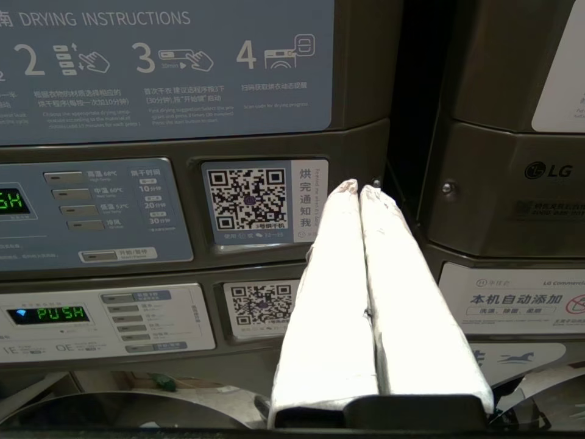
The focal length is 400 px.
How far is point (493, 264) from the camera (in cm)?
39.6
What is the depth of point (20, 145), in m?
0.280
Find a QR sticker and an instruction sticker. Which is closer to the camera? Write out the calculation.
QR sticker: at (247, 191), depth ≈ 32.6 cm
Instruction sticker: at (512, 302), depth ≈ 43.1 cm
Depths: 32.6 < 43.1
Closer: QR sticker
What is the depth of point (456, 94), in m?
0.315
